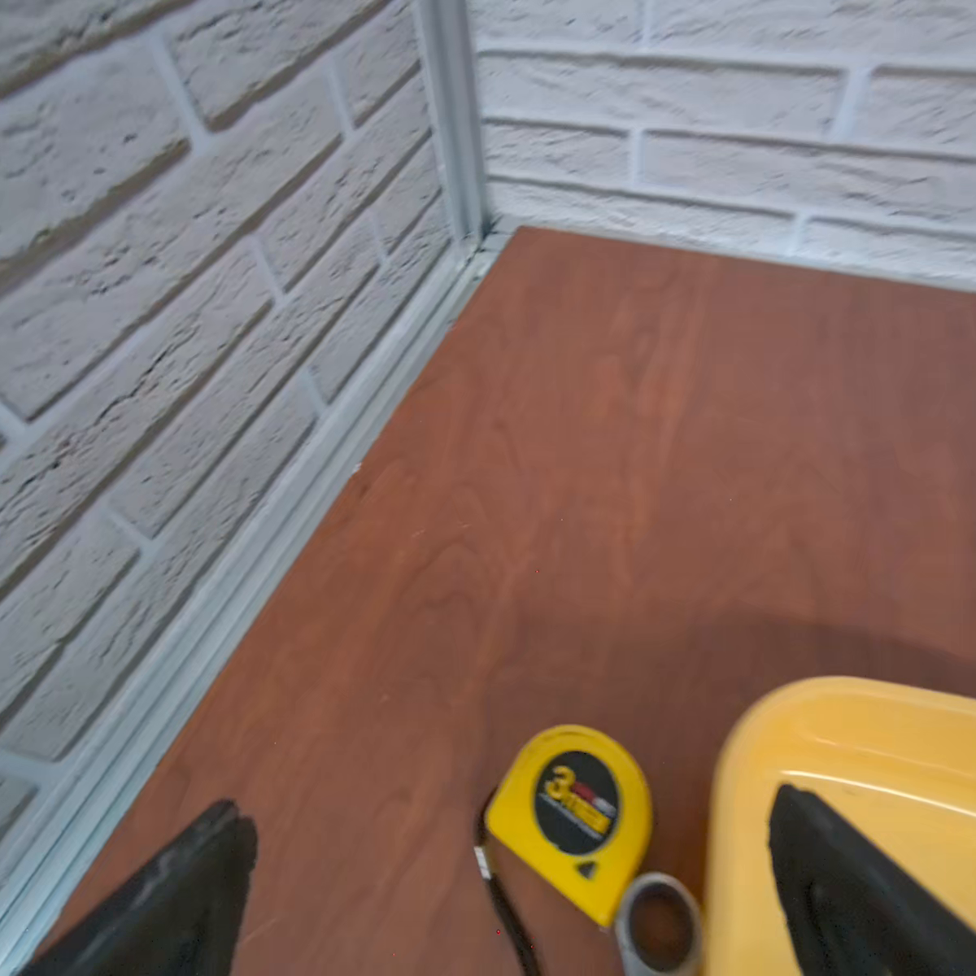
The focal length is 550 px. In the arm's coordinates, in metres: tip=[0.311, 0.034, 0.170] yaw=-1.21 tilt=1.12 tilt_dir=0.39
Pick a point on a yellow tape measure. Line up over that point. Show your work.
Yellow tape measure: pixel (569, 811)
Where the gripper would land: (544, 875)
Offset right in the picture ≈ 0.011 m
Offset up in the picture ≈ 0.020 m
Picture right, in the arm's axes = (cos(yaw), sin(yaw)) = (cos(-1.21), sin(-1.21)) = (0.353, -0.936)
Picture up, in the arm's axes = (-sin(yaw), cos(yaw)) = (0.936, 0.353)
Move = offset right × picture right + offset up × picture up = 0.011 × (0.353, -0.936) + 0.020 × (0.936, 0.353) = (0.023, -0.003) m
Goal = tip + move = (0.311, 0.034) + (0.023, -0.003) = (0.334, 0.031) m
Distance to move = √(0.023² + (-0.003)²) = 0.023 m
Lined up already (within 0.02 m)? 0.023 ≥ 0.02, so no
